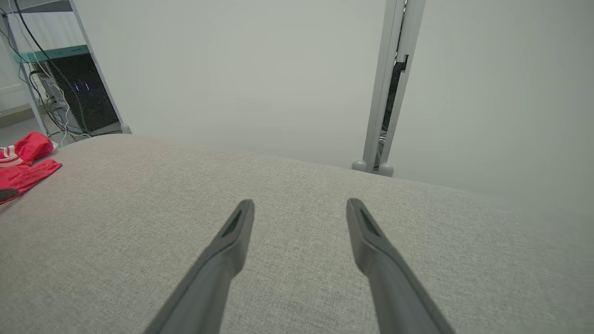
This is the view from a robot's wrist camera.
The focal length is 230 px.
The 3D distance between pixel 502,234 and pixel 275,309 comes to 25.3 centimeters.
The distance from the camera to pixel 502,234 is 24.2 centimeters.
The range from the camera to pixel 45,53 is 116.7 centimeters.
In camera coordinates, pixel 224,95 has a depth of 69.8 centimeters.
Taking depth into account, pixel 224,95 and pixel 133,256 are 59.5 centimeters apart.
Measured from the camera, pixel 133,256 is 21.6 centimeters away.
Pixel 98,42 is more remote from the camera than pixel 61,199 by 46.5 centimeters.
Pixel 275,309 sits 17.3 centimeters from the camera.
